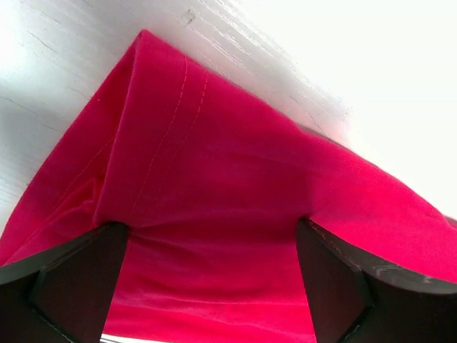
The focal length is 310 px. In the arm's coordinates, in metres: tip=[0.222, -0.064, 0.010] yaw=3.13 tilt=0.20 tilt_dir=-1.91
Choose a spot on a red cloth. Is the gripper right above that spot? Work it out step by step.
Red cloth: at (173, 154)
Where the gripper would land: (209, 224)
Error right in the picture ≈ -0.013 m
Error up in the picture ≈ 0.045 m
Picture right, in the arm's axes = (cos(yaw), sin(yaw)) = (cos(3.13), sin(3.13)) = (-1.000, 0.012)
Picture up, in the arm's axes = (-sin(yaw), cos(yaw)) = (-0.012, -1.000)
Move = error right × picture right + error up × picture up = -0.013 × (-1.000, 0.012) + 0.045 × (-0.012, -1.000) = (0.012, -0.045) m
Target = tip + move = (0.222, -0.064) + (0.012, -0.045) = (0.234, -0.109) m
Distance to move = √(0.012² + (-0.045)²) = 0.047 m
Lined up (within 0.02 m)? 0.047 ≥ 0.02, so no
